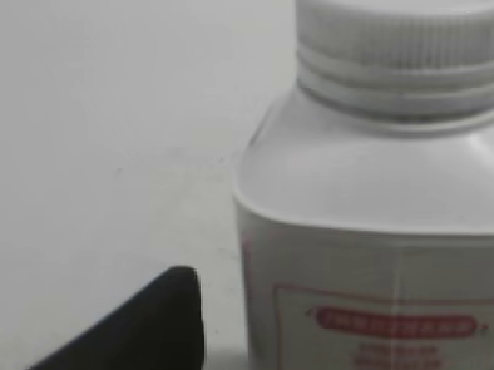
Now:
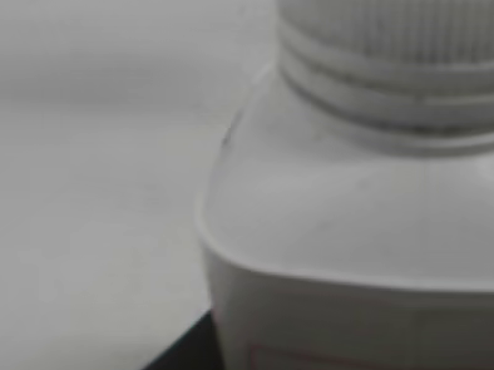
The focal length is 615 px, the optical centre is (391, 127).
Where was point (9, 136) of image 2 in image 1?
out of view
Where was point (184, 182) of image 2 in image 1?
out of view
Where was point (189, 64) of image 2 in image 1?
[13, 275]
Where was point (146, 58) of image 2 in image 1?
out of view
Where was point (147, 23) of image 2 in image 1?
out of view
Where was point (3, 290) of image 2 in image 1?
out of view
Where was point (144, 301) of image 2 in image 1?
out of view
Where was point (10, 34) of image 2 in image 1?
out of view
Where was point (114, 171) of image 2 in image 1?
out of view
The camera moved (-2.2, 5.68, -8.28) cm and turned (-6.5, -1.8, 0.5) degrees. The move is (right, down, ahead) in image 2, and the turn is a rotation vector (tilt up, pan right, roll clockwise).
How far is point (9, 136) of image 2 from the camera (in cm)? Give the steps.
In image 1: out of view, so can't triangulate
Estimated depth ≈ 24.4 cm
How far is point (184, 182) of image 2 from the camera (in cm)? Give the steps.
In image 1: out of view, so can't triangulate
Estimated depth ≈ 22.5 cm
